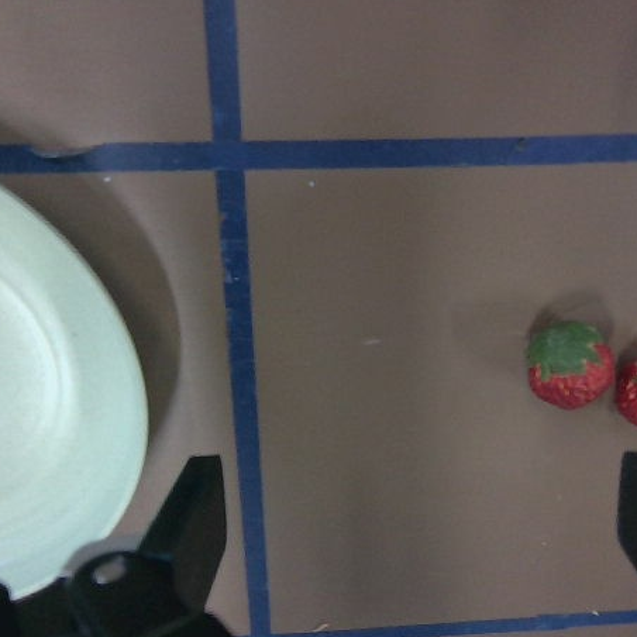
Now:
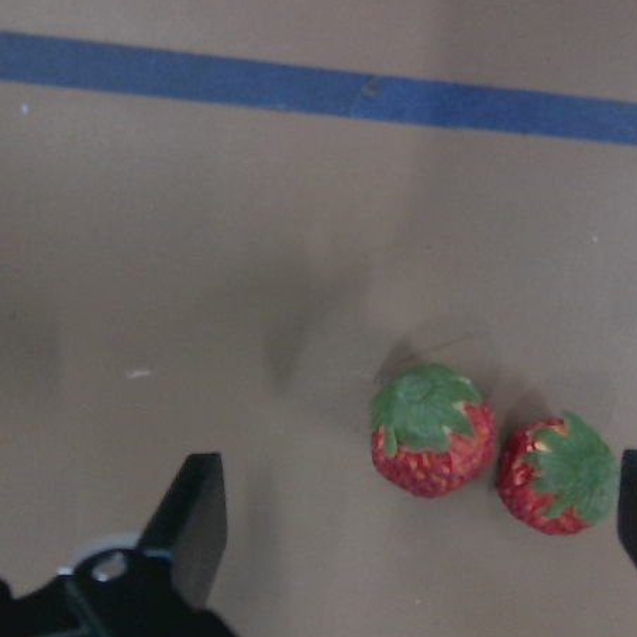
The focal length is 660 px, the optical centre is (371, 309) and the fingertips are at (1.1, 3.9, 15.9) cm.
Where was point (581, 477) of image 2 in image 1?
out of view
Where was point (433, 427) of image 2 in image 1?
[575, 360]
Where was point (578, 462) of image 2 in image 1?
out of view
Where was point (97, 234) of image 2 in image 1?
[349, 255]
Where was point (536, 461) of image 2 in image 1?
out of view
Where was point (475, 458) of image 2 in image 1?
[603, 379]
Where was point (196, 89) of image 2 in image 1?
[410, 160]
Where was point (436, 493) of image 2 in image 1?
[577, 405]
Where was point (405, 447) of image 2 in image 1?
[556, 374]
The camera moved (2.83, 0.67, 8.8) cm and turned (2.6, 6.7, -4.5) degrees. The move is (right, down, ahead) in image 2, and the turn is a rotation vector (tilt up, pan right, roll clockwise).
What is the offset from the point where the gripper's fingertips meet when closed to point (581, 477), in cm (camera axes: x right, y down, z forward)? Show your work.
In image 1: out of view, so can't triangulate
Depth: about 17.1 cm
Right of the camera = (x - centre x) * depth / focal length = (581 - 371) * 17.1 / 660 = 5.4 cm
Down from the camera = (y - centre y) * depth / focal length = (477 - 309) * 17.1 / 660 = 4.4 cm
Offset = (right, down, depth) - fingertips = (5.4, 4.4, 17.1) - (1.1, 3.9, 15.9) = (4.3, 0.5, 1.2) cm
If I closed now, would that point be between the fingertips? maybe
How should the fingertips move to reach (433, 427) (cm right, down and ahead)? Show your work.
In image 1: (575, 360)
Lens distortion: small
With the camera's turn undone = (575, 360) rotated by (-2.6, -6.7, 4.5) degrees = (488, 401)
Parallax in x = 488 - 433 = 55 px
Pixels from centre = 488 - 371 = 117 px
Depth = (focal length * move right - pixels from centre * move ahead) / parallax = (660 * 2.83 - 117 * 8.8) / 55 = (1867.8 - 1029.6) / 55 = 838.2 / 55 = 15.2 cm
Right of the camera = (x - centre x) * depth / focal length = (433 - 371) * 15.2 / 660 = 1.4 cm
Down from the camera = (y - centre y) * depth / focal length = (427 - 309) * 15.2 / 660 = 2.7 cm
Offset = (right, down, depth) - fingertips = (1.4, 2.7, 15.2) - (1.1, 3.9, 15.9) = (0.3, -1.2, -0.7) cm
If I closed now, would that point be between the fingertips? maybe
